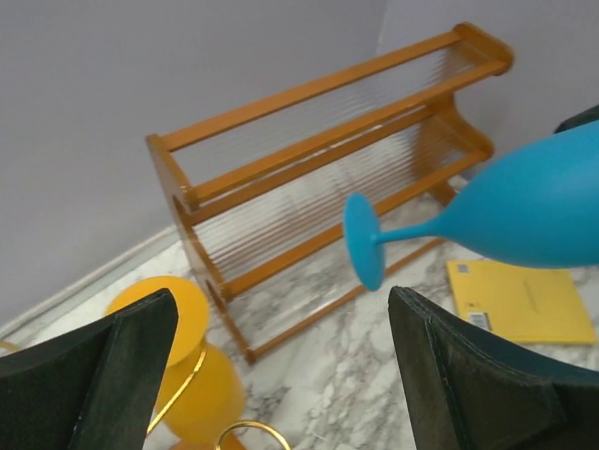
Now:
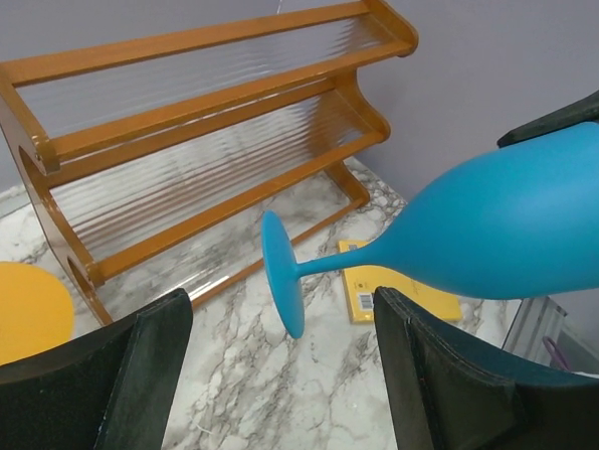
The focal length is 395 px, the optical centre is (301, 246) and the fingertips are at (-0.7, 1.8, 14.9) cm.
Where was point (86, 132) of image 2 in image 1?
[219, 179]
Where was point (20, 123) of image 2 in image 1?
[174, 178]
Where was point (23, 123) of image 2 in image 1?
[175, 177]
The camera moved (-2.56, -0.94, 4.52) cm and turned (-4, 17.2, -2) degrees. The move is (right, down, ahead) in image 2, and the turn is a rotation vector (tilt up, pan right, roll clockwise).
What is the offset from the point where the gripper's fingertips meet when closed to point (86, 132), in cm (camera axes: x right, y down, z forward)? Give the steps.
In image 1: (219, 179)
Lens distortion: small
Without the rotation = (219, 179) rotated by (4, -17.2, 2) degrees = (84, 135)
Shift in y = 135 - 132 = 3 px, too small to triangulate
Estimated depth ≈ 30.5 cm
Right of the camera = (x - centre x) * depth / focal length = (86 - 301) * 30.5 / 395 = -16.6 cm
Down from the camera = (y - centre y) * depth / focal length = (132 - 246) * 30.5 / 395 = -8.8 cm
Offset = (right, down, depth) - fingertips = (-16.6, -8.8, 30.5) - (-0.7, 1.8, 14.9) = (-15.9, -10.6, 15.6) cm
Is that point where the fingertips would close? no
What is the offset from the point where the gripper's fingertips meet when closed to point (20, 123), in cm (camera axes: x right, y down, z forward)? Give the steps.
In image 1: (174, 178)
Lens distortion: small
Without the rotation = (174, 178) rotated by (4, -17.2, 2) degrees = (24, 128)
Shift in y = 128 - 123 = 5 px, too small to triangulate
Estimated depth ≈ 27.4 cm
Right of the camera ≈ -19.7 cm
Down from the camera ≈ -8.7 cm
Offset = (right, down, depth) - fingertips = (-19.7, -8.7, 27.4) - (-0.7, 1.8, 14.9) = (-19.0, -10.5, 12.5) cm
Is that point where the fingertips would close? no
